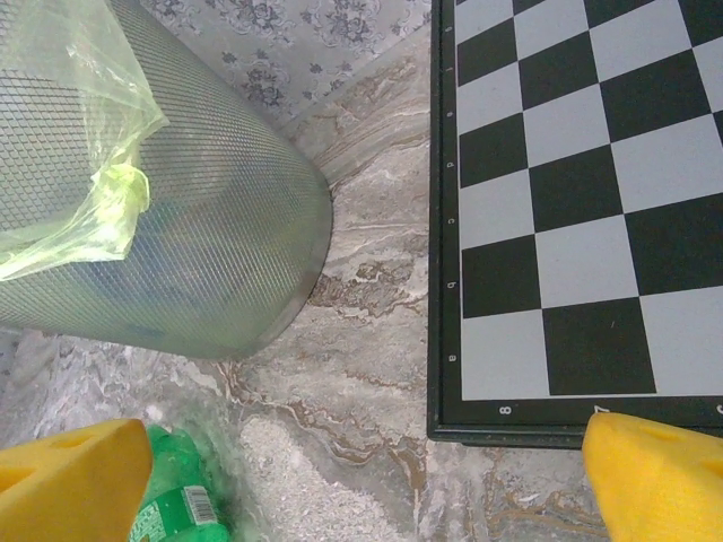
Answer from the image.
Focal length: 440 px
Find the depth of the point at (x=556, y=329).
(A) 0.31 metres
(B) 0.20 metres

B

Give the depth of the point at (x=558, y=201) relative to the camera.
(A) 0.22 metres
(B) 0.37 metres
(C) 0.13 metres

A

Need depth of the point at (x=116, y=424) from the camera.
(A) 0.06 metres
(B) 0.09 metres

B

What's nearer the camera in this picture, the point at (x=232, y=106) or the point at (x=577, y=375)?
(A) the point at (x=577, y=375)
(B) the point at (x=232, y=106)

A

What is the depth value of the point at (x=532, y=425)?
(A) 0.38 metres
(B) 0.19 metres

B

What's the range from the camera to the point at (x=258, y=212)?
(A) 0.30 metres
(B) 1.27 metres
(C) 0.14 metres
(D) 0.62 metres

A

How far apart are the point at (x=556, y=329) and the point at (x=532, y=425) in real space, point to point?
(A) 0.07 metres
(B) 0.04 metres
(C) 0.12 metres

B

